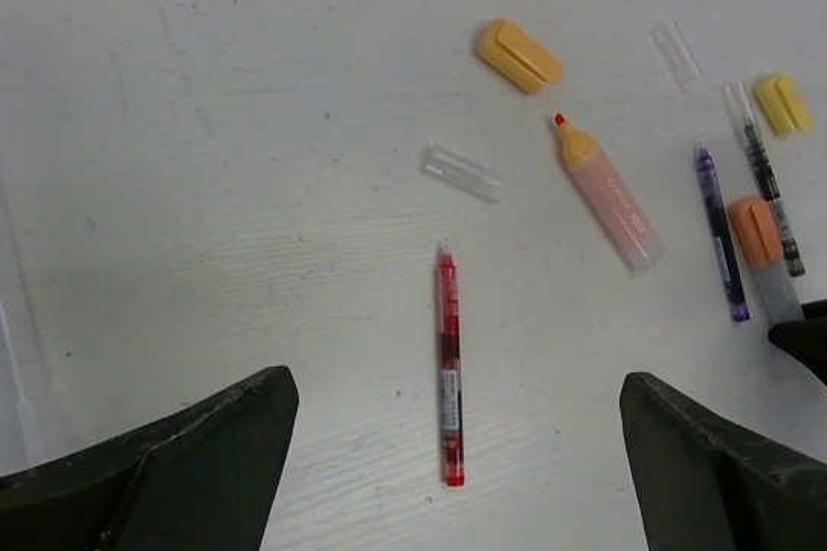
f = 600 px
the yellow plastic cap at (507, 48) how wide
2.3 centimetres.
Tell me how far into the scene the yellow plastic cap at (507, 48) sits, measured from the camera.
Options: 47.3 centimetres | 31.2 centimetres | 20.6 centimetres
31.2 centimetres
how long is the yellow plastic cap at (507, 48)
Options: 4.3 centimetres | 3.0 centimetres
4.3 centimetres
